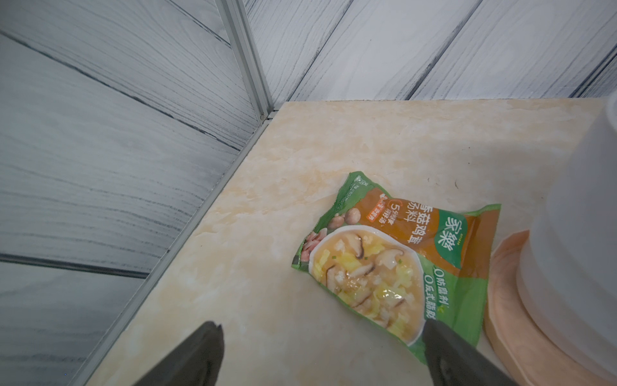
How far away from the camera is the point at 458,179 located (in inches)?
9.55

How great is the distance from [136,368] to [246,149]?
0.941ft

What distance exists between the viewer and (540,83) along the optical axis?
11.81 inches

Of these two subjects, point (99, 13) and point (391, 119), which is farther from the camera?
point (391, 119)

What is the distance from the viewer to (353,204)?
219 millimetres

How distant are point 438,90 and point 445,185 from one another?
18.7 cm

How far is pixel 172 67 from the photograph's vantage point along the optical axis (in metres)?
0.286

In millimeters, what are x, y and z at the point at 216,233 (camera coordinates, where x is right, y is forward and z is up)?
(-114, 247, -32)

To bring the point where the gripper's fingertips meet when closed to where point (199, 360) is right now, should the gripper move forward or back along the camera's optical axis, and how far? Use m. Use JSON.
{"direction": "back", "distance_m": 0.020}

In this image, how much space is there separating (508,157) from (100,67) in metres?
0.455

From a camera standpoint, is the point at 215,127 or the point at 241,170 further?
the point at 215,127

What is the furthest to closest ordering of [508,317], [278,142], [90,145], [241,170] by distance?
[278,142] → [241,170] → [90,145] → [508,317]

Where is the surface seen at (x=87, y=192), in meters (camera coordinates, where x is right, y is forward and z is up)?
(-0.228, 0.215, 0.011)

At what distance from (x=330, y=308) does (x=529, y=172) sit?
255 millimetres

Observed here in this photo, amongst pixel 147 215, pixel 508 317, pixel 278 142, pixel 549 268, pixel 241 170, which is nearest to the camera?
pixel 549 268

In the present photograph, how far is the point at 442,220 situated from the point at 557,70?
0.291m

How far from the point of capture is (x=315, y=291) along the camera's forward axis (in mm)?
186

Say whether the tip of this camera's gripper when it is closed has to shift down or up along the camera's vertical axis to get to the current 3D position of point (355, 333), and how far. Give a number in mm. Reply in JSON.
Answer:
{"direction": "down", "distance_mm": 40}

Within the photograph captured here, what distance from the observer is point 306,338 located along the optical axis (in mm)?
166

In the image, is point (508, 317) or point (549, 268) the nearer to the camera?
point (549, 268)

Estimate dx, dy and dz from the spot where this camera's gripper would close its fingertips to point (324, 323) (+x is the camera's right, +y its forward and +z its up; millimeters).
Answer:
(7, 75, -37)

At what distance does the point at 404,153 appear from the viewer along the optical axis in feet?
0.929

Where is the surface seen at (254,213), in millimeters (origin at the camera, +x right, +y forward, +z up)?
(-72, 257, -11)

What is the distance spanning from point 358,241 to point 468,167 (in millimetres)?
168

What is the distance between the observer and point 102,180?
0.226 meters

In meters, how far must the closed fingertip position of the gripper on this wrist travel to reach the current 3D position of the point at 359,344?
0.084

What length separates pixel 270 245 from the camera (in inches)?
8.86
